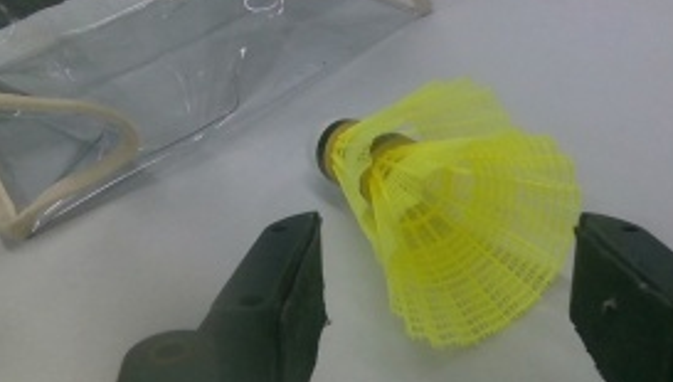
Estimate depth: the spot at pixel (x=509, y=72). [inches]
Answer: About 10.0in.
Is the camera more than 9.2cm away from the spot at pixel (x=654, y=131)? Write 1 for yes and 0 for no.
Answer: 1
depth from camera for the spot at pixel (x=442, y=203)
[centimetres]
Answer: About 18.4cm.
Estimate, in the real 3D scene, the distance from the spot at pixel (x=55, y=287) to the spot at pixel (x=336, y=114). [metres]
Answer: About 0.140m.
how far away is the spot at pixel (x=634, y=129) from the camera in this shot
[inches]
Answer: About 8.1in.
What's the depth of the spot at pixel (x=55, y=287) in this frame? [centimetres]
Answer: About 22.4cm.
